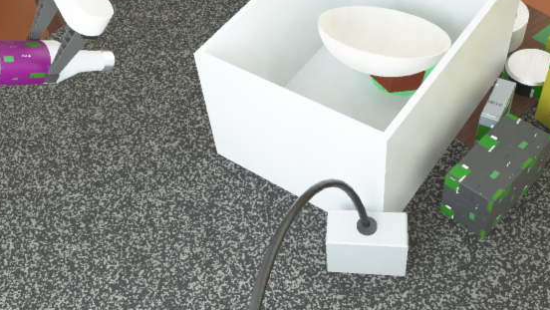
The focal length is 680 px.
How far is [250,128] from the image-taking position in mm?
986

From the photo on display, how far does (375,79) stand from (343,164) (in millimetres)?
260

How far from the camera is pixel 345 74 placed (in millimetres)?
1191

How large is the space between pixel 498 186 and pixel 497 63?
278 mm

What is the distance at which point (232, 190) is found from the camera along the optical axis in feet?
3.476

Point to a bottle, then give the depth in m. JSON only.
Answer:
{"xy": [16, 63], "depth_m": 0.869}

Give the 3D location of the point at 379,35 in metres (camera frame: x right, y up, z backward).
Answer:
(0.163, 0.189, -1.086)

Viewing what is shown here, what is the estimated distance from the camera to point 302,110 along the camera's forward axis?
873 mm

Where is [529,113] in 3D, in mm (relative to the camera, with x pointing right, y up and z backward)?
(399, 67, -1106)

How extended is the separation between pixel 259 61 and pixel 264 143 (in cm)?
15.6

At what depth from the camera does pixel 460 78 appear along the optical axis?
0.967m

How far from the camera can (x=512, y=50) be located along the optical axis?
1.192 m

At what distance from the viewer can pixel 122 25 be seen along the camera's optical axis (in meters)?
1.337

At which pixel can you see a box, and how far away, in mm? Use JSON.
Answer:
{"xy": [495, 173], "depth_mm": 932}

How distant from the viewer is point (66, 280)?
3.227 feet

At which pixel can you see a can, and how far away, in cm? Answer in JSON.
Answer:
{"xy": [527, 71], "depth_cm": 111.4}

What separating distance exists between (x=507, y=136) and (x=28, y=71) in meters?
0.658
